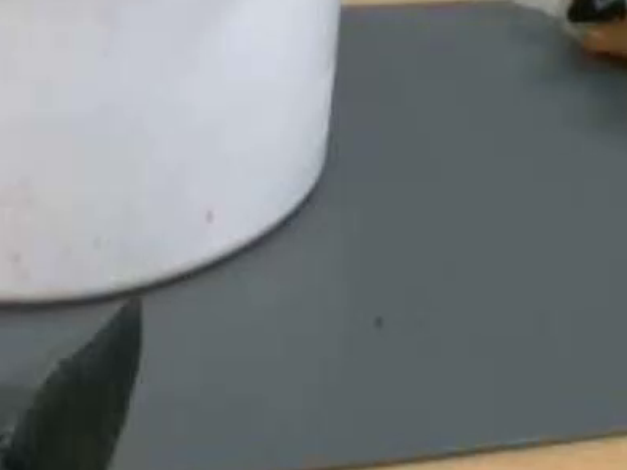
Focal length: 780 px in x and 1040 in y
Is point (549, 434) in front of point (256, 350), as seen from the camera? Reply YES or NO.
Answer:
YES
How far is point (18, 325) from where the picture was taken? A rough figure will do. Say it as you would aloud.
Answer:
twenty-seven centimetres
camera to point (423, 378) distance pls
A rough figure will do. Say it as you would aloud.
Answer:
twenty-three centimetres
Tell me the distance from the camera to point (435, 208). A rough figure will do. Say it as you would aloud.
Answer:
thirty-one centimetres
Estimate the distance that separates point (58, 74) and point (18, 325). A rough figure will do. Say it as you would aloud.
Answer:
seven centimetres
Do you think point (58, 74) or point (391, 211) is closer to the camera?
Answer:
point (58, 74)
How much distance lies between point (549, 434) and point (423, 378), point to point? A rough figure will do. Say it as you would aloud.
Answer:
four centimetres
